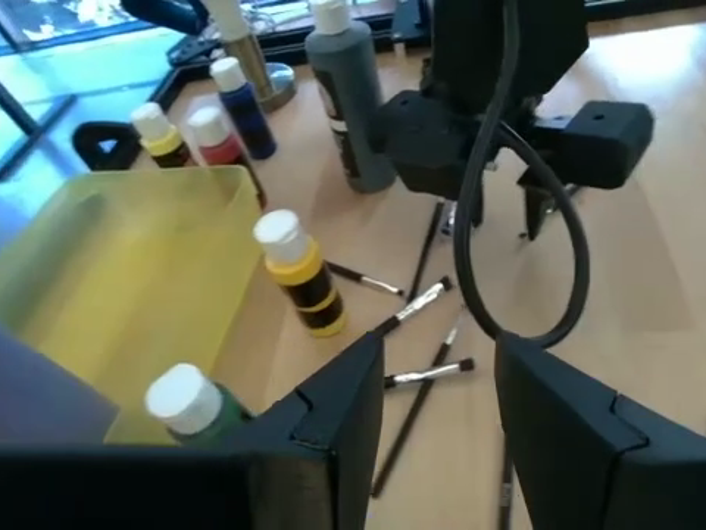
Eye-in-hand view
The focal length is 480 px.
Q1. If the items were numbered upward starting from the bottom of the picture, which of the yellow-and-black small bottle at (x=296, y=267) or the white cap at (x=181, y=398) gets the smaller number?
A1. the white cap

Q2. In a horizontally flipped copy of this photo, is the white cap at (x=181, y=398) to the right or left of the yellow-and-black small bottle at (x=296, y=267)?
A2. right

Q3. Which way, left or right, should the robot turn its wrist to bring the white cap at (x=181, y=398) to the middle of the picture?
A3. left

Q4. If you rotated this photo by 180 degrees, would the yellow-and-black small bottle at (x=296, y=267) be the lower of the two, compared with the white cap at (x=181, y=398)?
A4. yes

